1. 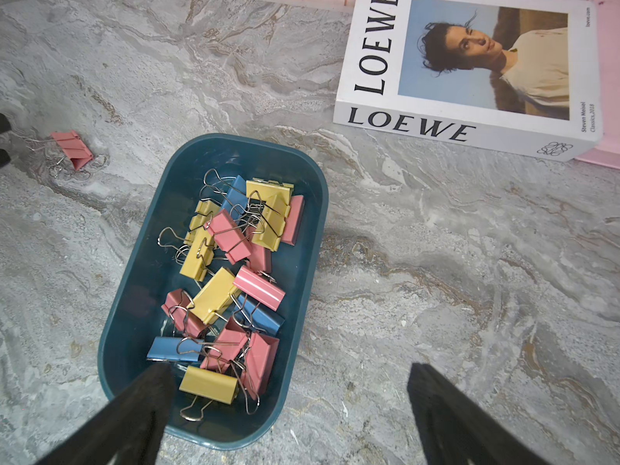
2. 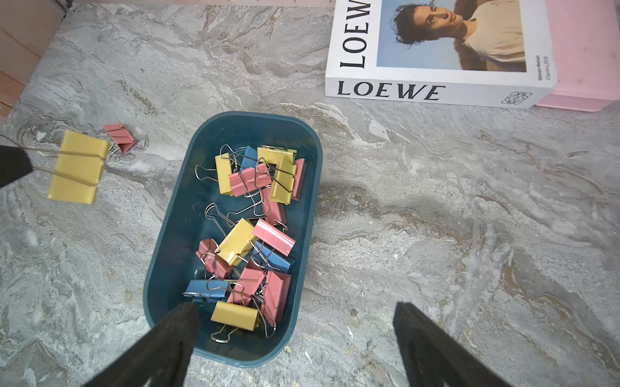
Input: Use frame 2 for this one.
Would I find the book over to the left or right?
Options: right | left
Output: right
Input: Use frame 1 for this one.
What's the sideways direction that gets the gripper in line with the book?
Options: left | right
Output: right
